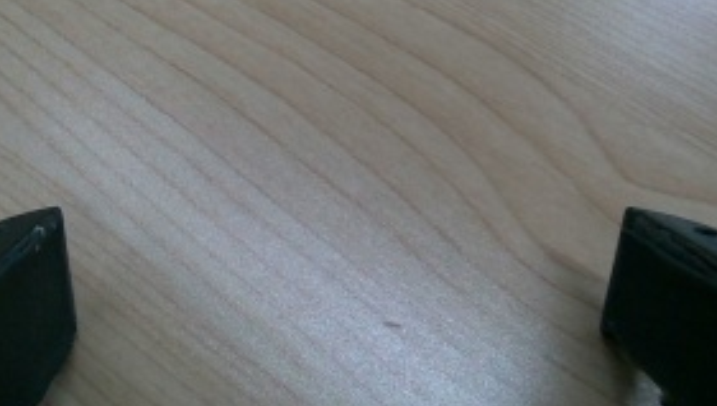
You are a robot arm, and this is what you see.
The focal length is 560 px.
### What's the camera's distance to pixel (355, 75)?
123 mm

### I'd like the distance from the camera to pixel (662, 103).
128 mm

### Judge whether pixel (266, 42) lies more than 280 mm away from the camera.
no

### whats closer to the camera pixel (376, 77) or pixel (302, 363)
pixel (302, 363)

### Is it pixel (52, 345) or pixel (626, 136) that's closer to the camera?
pixel (52, 345)

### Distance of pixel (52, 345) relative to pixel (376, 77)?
83 mm

